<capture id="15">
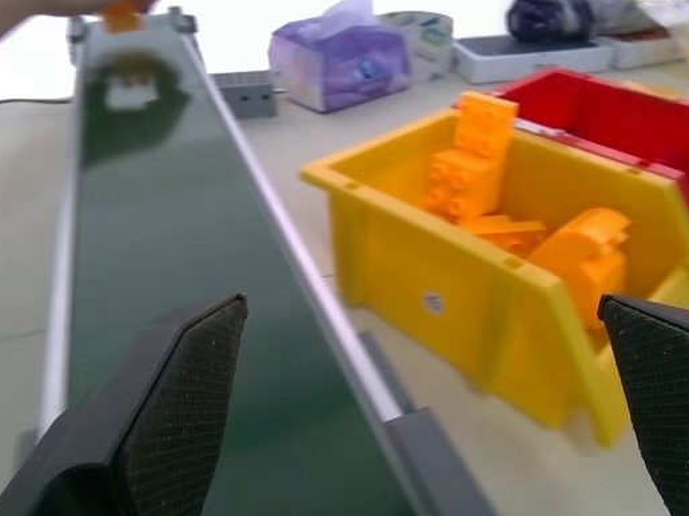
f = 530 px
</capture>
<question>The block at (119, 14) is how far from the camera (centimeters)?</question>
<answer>It's roughly 44.2 cm from the lens.</answer>
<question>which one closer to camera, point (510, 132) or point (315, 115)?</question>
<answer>Looks like point (510, 132).</answer>
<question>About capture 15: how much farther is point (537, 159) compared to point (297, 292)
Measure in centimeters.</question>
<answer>Just about 9.1 cm.</answer>
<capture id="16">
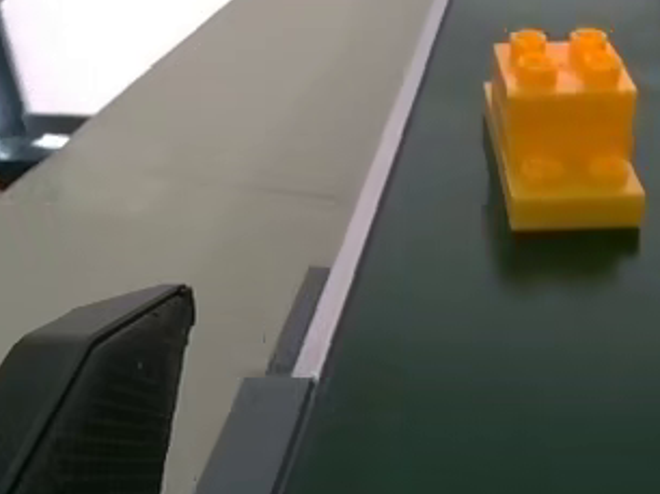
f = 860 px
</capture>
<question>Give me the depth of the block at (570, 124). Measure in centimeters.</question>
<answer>It's roughly 19.9 cm from the lens.</answer>
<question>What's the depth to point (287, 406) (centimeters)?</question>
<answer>Roughly 15.2 cm.</answer>
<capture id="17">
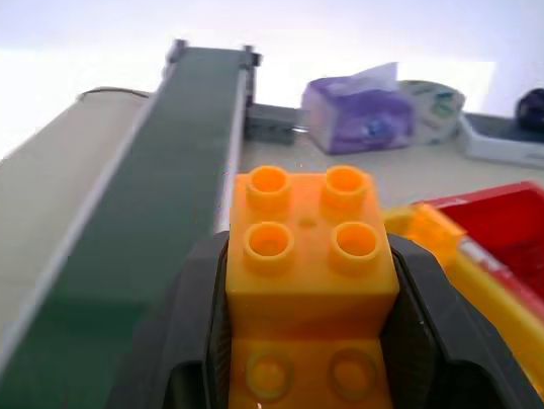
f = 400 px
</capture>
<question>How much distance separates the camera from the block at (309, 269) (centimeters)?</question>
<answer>Maybe 7.5 cm.</answer>
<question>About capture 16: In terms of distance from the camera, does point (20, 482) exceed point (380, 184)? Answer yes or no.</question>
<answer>No</answer>
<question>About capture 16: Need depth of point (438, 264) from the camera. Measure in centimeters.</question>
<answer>About 19.0 cm from the camera.</answer>
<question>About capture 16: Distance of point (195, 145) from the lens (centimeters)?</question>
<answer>It's roughly 40.6 cm from the lens.</answer>
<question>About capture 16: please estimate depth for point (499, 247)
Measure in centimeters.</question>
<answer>Maybe 19.4 cm.</answer>
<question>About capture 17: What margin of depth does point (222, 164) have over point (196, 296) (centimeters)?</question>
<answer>Looks like 24.8 cm.</answer>
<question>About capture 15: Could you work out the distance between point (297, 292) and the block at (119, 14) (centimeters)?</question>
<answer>Around 36.8 cm.</answer>
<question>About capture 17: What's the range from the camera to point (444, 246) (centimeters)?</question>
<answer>23.7 cm, roughly.</answer>
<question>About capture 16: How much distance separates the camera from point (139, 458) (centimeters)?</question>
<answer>8.8 cm.</answer>
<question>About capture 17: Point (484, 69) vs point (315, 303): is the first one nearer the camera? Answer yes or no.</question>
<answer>No</answer>
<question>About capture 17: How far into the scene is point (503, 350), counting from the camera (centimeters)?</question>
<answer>I'd say 6.2 cm.</answer>
